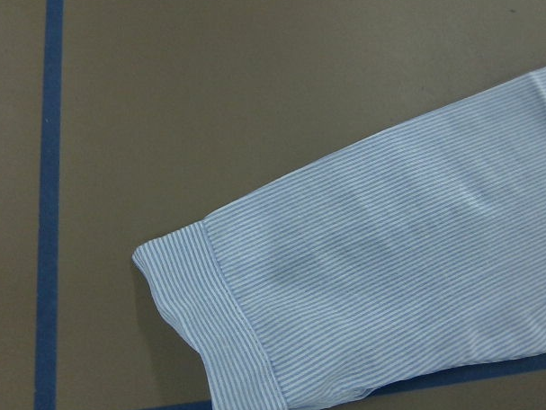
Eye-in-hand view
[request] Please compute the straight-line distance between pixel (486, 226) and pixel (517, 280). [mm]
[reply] 37 mm
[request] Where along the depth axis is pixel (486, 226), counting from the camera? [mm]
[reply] 255 mm
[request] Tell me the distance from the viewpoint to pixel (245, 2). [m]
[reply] 0.273 m
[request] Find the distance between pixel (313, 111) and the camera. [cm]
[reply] 26.0 cm
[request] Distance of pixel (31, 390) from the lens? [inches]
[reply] 8.0 in
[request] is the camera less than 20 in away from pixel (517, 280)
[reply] Yes
